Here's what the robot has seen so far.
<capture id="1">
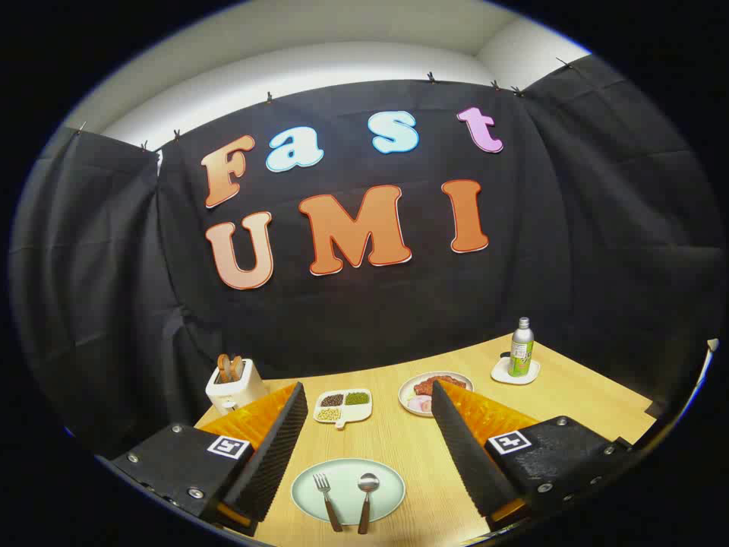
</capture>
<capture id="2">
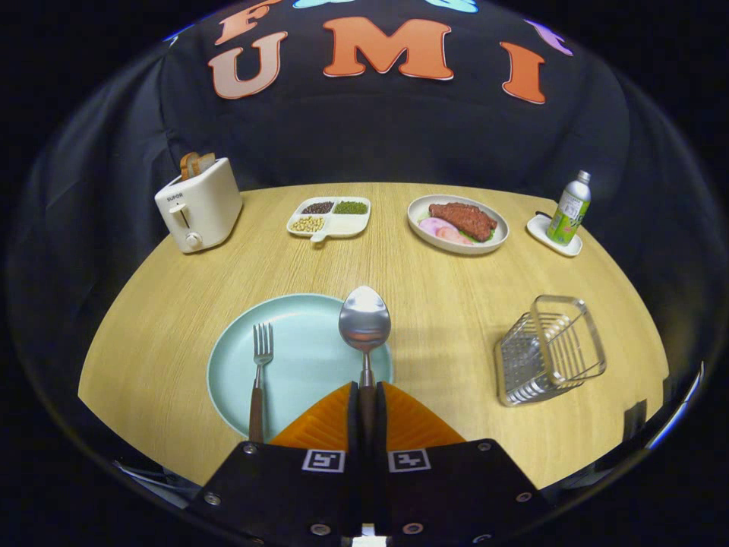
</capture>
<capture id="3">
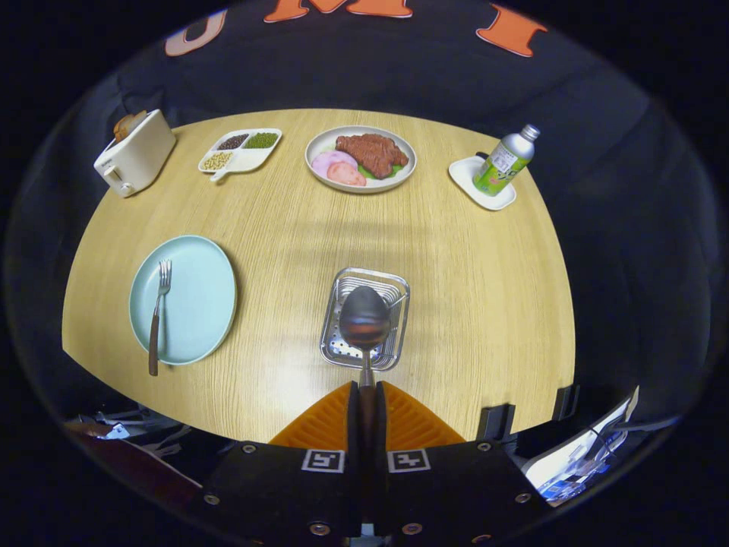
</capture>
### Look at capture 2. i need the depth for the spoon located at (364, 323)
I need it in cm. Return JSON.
{"value_cm": 16.5}

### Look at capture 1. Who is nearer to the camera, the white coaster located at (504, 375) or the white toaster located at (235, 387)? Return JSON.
{"value": "white toaster"}

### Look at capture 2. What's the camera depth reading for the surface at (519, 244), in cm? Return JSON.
{"value_cm": 42.7}

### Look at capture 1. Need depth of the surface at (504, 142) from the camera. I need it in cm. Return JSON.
{"value_cm": 80.8}

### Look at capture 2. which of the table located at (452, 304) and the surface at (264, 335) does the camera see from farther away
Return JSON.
{"value": "table located at (452, 304)"}

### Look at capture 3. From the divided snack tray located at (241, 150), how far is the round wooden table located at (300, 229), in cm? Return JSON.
{"value_cm": 26.1}

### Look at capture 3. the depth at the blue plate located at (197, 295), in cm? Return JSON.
{"value_cm": 29.4}

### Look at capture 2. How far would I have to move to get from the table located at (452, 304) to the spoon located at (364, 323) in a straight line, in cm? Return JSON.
{"value_cm": 19.5}

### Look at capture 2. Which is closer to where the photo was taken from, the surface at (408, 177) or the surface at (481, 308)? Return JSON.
{"value": "surface at (481, 308)"}

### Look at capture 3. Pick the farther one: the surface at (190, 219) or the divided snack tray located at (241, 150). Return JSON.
{"value": "divided snack tray located at (241, 150)"}

